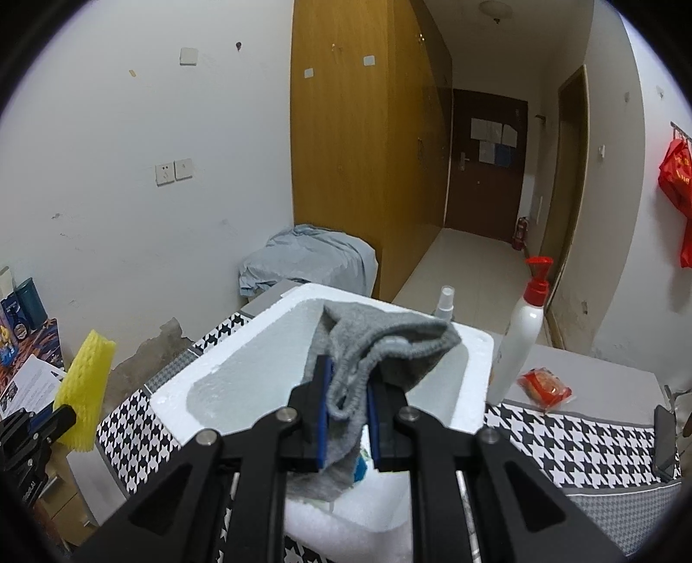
range to pixel 311,241	144 cm.
sensor-to-pixel 446,283 distance	218 cm.
nearer of pixel 149,280 and pixel 397,113	Pixel 149,280.
distance from pixel 149,280 to pixel 559,331	233 cm.
pixel 454,224 / pixel 397,113 distance	266 cm.
more remote of pixel 398,98 and pixel 559,331	Pixel 559,331.
distance camera to pixel 454,224	349 cm.
